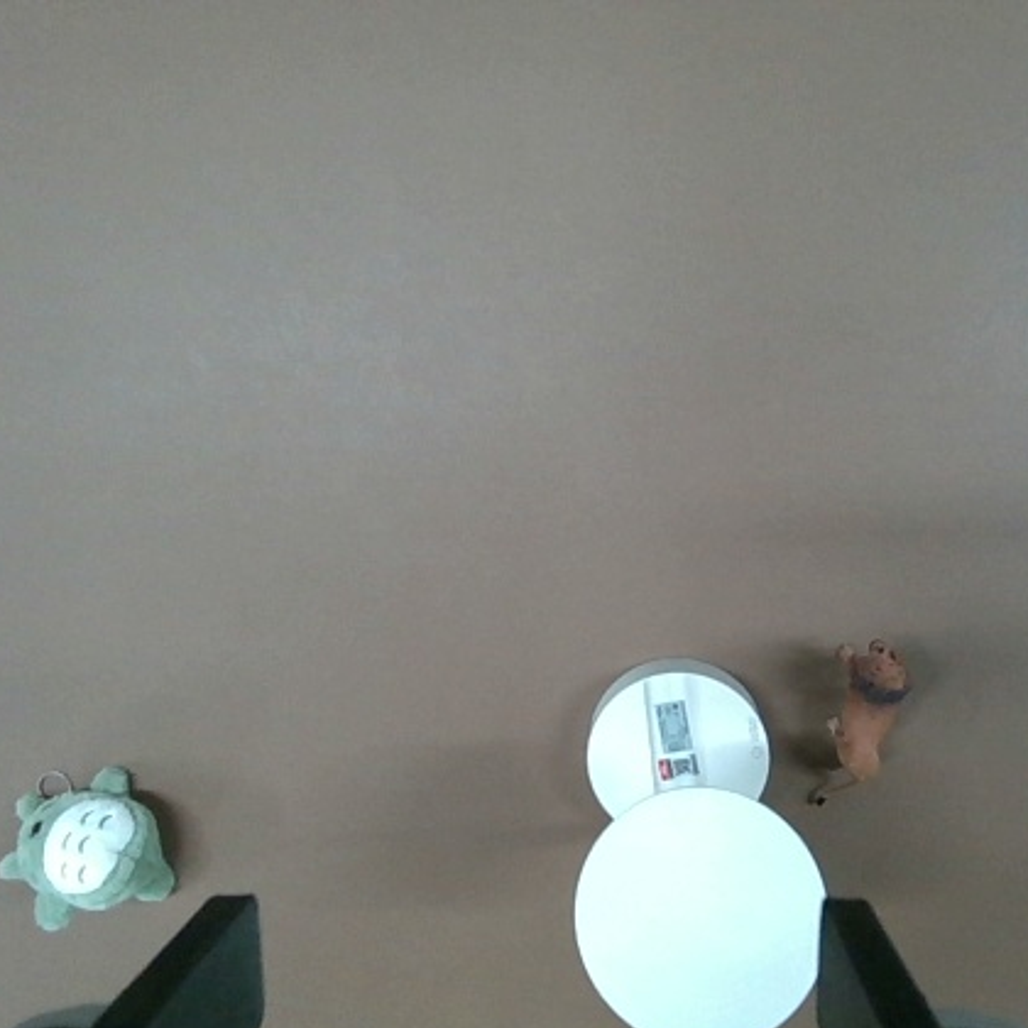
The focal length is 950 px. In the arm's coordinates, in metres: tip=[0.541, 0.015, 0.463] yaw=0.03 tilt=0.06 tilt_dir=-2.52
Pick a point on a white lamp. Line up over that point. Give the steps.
White lamp: at (696, 909)
Where the gripper would land: (619, 605)
Error right in the image ≈ 0.040 m
Error up in the image ≈ -0.117 m
Image right, in the arm's axes = (cos(yaw), sin(yaw)) = (cos(0.03), sin(0.03)) = (1.000, 0.030)
Image up, in the arm's axes = (-sin(yaw), cos(yaw)) = (-0.030, 1.000)
Move = error right · image right + error up · image up = 0.040 · (1.000, 0.030) + (-0.117) · (-0.030, 1.000) = (0.044, -0.116) m
Goal = tip + move = (0.541, 0.015) + (0.044, -0.116) = (0.585, -0.101) m
Distance to move = √(0.044² + (-0.116)²) = 0.124 m
Lined up before the move (within 0.02 m)? 0.124 ≥ 0.02, so no
